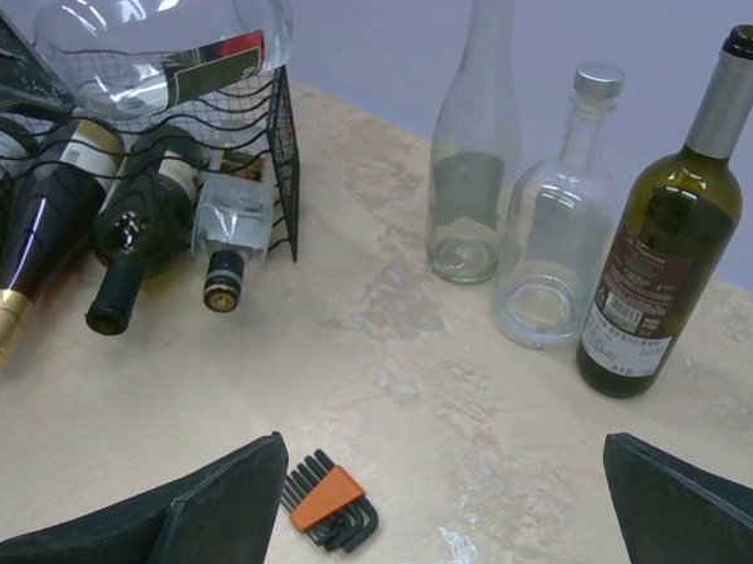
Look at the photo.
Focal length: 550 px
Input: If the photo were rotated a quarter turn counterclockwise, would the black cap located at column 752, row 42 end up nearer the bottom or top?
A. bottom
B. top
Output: B
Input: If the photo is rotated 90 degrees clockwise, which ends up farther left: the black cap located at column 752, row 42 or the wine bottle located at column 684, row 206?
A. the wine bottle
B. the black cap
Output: A
